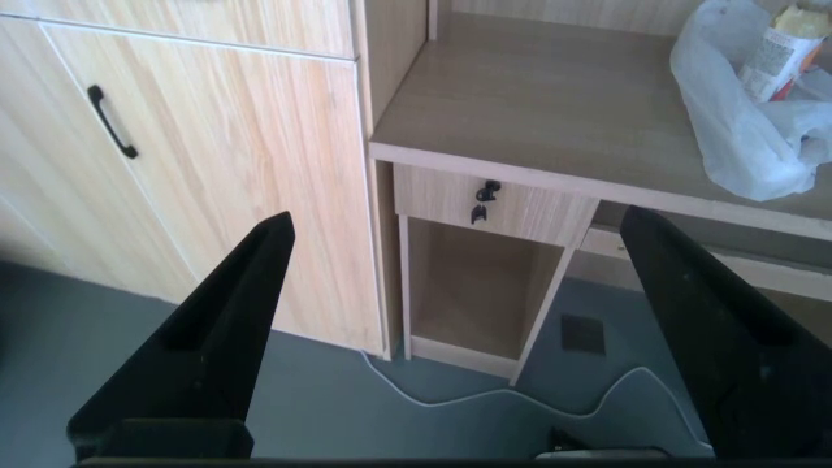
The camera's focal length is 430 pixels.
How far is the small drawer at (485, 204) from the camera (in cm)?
62.8
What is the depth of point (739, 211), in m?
0.519
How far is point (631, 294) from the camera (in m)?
1.231
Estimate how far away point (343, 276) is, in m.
0.835
